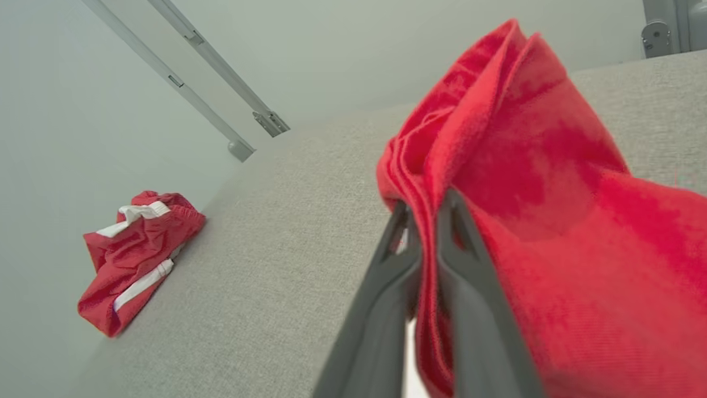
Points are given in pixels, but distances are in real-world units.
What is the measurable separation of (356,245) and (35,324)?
77.3 cm

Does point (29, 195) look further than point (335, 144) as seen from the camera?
Yes

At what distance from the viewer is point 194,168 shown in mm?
1099

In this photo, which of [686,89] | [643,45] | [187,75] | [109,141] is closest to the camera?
[686,89]

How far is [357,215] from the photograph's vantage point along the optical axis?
0.375 meters

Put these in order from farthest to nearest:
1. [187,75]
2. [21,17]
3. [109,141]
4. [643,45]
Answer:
[187,75]
[109,141]
[21,17]
[643,45]

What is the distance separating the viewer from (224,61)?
1.130m

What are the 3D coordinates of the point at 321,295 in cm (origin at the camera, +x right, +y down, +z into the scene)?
(-2.5, 7.7, 33.2)

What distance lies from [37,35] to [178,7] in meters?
0.321

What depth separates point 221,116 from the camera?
115.7 cm

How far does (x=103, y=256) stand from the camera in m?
0.542

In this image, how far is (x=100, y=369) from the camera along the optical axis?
48.6 cm

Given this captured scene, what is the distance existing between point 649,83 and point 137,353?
555 millimetres

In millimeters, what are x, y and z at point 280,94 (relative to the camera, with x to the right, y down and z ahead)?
(-197, -287, 1115)

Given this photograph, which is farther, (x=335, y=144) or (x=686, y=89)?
(x=335, y=144)

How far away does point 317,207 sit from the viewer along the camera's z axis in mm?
429

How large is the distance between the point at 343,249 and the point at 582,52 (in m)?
0.501

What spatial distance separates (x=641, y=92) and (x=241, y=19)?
892 mm

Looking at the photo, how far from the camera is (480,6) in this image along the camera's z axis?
1.968ft

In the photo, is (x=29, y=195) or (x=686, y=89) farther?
(x=29, y=195)

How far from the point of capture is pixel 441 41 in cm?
69.3

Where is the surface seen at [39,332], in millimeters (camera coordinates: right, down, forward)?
(-574, 245, 819)

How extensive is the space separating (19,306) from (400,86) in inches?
32.39
